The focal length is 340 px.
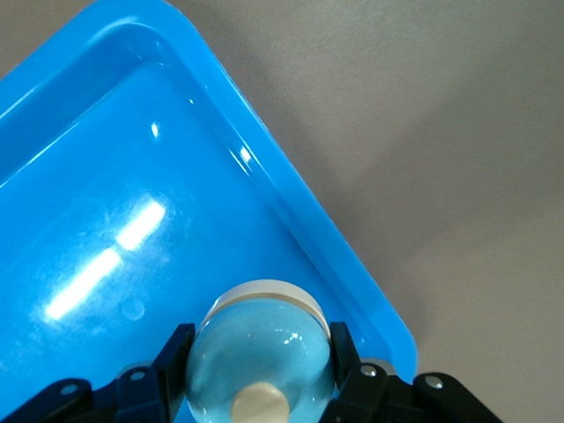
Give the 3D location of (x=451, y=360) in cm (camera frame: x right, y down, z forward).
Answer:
(11.4, 10.1, 23.0)

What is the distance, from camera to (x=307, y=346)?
0.12 meters

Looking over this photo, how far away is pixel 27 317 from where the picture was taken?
0.703ft

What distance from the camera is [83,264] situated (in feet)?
0.69

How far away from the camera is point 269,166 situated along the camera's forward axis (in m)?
0.17

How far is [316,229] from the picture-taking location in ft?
0.58

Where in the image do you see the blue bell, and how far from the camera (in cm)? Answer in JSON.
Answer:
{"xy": [261, 358], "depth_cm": 11.0}

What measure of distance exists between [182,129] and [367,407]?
0.17 meters

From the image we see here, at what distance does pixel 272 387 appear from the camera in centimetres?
10.7

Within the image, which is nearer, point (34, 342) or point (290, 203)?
point (290, 203)

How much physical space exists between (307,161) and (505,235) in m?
0.13

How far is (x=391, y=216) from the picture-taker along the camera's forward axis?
8.25 inches

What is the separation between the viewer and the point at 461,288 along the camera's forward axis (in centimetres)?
21.9

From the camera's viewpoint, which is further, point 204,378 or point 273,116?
point 273,116

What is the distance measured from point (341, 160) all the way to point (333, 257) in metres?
0.06

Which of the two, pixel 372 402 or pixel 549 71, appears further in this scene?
pixel 549 71

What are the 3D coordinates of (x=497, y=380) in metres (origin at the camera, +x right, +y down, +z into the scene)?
(0.147, 0.116, 0.233)
